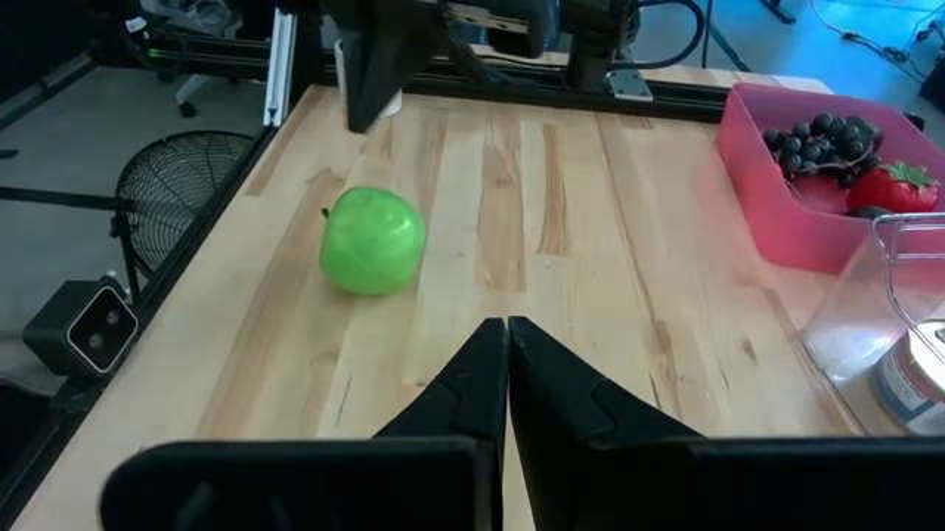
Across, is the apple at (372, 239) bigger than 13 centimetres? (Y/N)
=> N
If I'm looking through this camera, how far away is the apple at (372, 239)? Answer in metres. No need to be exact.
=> 0.33 metres
